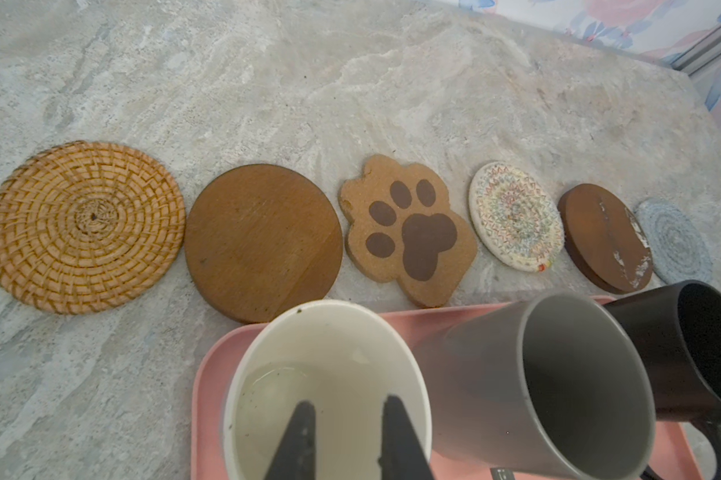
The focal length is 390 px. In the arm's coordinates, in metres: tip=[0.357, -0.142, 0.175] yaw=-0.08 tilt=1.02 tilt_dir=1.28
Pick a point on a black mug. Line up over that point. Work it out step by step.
Black mug: pixel (689, 369)
Where the gripper would land: (250, 432)
Offset right in the image ≈ 0.248 m
Offset up in the image ≈ 0.028 m
Image right, in the arm's axes = (cos(yaw), sin(yaw)) = (cos(-0.08), sin(-0.08)) = (0.997, -0.080)
Image up, in the arm's axes = (-sin(yaw), cos(yaw)) = (0.080, 0.997)
Move = offset right · image right + offset up · image up = 0.248 · (0.997, -0.080) + 0.028 · (0.080, 0.997) = (0.249, 0.008) m
Target = tip + move = (0.357, -0.142) + (0.249, 0.008) = (0.606, -0.134) m
Distance to move = √(0.249² + 0.008²) = 0.249 m
Lined up to begin with (within 0.02 m)? 0.249 ≥ 0.02, so no
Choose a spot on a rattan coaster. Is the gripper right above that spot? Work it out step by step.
Rattan coaster: pixel (86, 214)
Where the gripper would land: (250, 432)
Offset right in the image ≈ -0.113 m
Offset up in the image ≈ 0.111 m
Image right, in the arm's axes = (cos(yaw), sin(yaw)) = (cos(-0.08), sin(-0.08)) = (0.997, -0.080)
Image up, in the arm's axes = (-sin(yaw), cos(yaw)) = (0.080, 0.997)
Move = offset right · image right + offset up · image up = -0.113 · (0.997, -0.080) + 0.111 · (0.080, 0.997) = (-0.104, 0.120) m
Target = tip + move = (0.357, -0.142) + (-0.104, 0.120) = (0.253, -0.022) m
Distance to move = √((-0.104)² + 0.120²) = 0.159 m
Lined up (within 0.02 m)? 0.159 ≥ 0.02, so no
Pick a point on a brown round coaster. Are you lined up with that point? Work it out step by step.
Brown round coaster: pixel (264, 243)
Where the gripper would land: (250, 432)
Offset right in the image ≈ -0.002 m
Offset up in the image ≈ 0.106 m
Image right, in the arm's axes = (cos(yaw), sin(yaw)) = (cos(-0.08), sin(-0.08)) = (0.997, -0.080)
Image up, in the arm's axes = (-sin(yaw), cos(yaw)) = (0.080, 0.997)
Move = offset right · image right + offset up · image up = -0.002 · (0.997, -0.080) + 0.106 · (0.080, 0.997) = (0.006, 0.106) m
Target = tip + move = (0.357, -0.142) + (0.006, 0.106) = (0.363, -0.036) m
Distance to move = √(0.006² + 0.106²) = 0.106 m
Lined up (within 0.02 m)? 0.106 ≥ 0.02, so no
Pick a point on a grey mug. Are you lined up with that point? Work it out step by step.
Grey mug: pixel (550, 342)
Where the gripper would land: (250, 432)
Offset right in the image ≈ 0.159 m
Offset up in the image ≈ 0.041 m
Image right, in the arm's axes = (cos(yaw), sin(yaw)) = (cos(-0.08), sin(-0.08)) = (0.997, -0.080)
Image up, in the arm's axes = (-sin(yaw), cos(yaw)) = (0.080, 0.997)
Move = offset right · image right + offset up · image up = 0.159 · (0.997, -0.080) + 0.041 · (0.080, 0.997) = (0.162, 0.028) m
Target = tip + move = (0.357, -0.142) + (0.162, 0.028) = (0.519, -0.114) m
Distance to move = √(0.162² + 0.028²) = 0.164 m
Lined up (within 0.02 m)? 0.164 ≥ 0.02, so no
